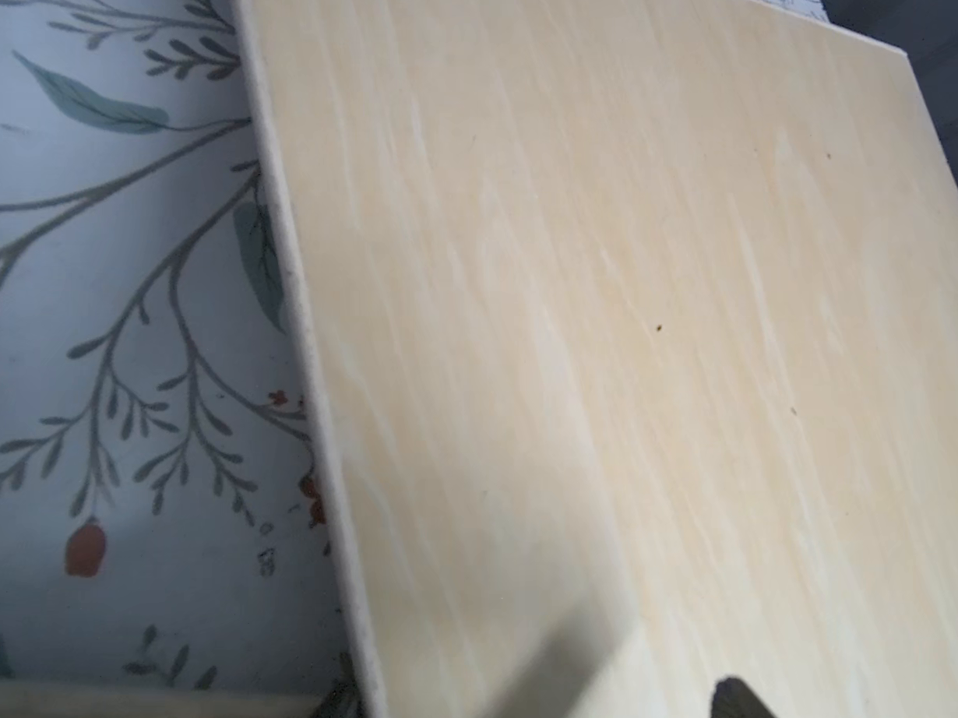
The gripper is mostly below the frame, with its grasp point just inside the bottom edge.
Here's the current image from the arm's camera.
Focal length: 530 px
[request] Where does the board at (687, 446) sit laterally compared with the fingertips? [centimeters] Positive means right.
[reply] 3.9
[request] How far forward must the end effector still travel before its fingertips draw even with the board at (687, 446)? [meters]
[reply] 0.054
